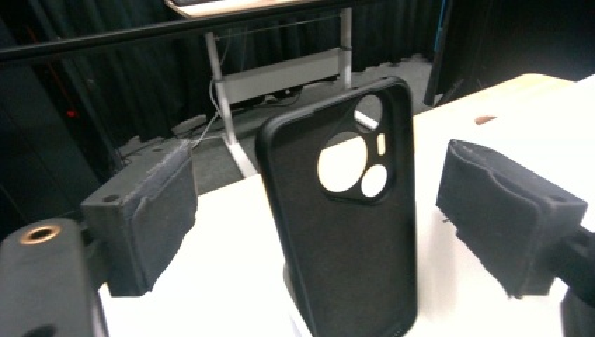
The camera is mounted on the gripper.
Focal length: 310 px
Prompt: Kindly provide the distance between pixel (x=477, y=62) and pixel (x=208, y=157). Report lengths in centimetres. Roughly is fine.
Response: 140 centimetres

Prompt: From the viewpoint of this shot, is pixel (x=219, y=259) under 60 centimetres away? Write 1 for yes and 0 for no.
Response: 1

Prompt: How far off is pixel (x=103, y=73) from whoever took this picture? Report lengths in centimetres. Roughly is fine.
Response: 160 centimetres

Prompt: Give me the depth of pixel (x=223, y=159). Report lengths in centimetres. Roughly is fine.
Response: 163 centimetres

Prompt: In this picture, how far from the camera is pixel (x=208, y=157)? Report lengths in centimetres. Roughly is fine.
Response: 166 centimetres

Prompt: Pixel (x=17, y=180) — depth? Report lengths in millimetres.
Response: 1043 millimetres

